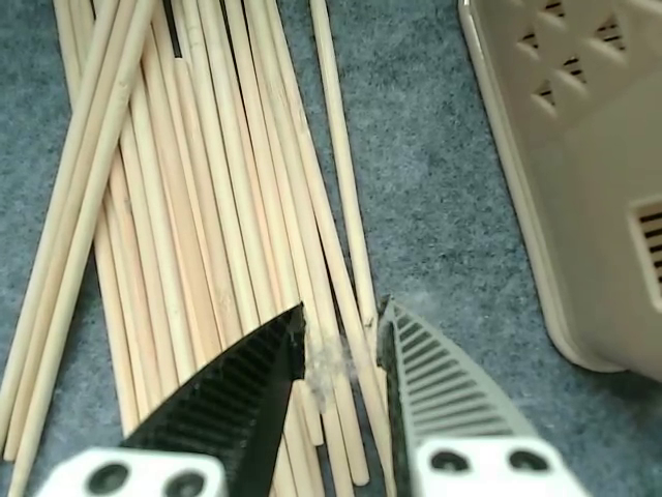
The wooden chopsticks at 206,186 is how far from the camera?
0.146 m
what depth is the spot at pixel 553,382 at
0.150 m
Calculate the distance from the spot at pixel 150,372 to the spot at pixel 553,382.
0.126 m
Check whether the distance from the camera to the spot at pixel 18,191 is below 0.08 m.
nope
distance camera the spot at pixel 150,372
0.145 m
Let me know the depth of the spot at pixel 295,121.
0.149 m
